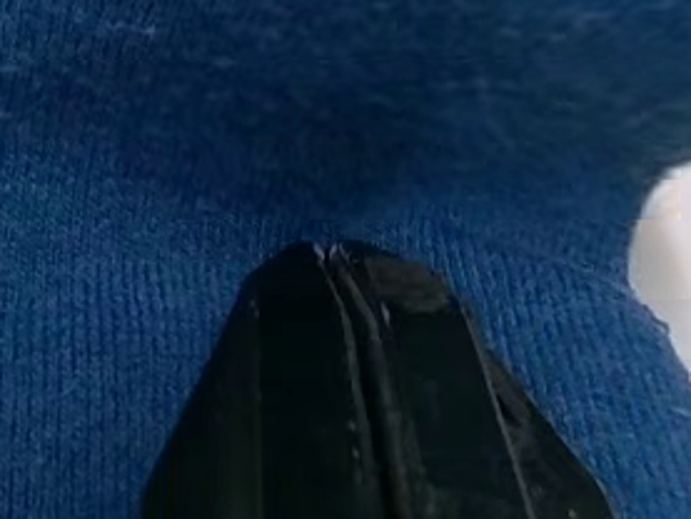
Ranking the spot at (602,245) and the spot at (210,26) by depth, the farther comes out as the spot at (602,245).
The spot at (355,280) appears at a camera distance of 8.6 centimetres.
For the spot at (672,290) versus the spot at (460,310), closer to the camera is the spot at (460,310).
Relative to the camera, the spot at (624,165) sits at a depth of 10.0 centimetres.
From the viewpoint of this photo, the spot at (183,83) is 8.7 centimetres away.
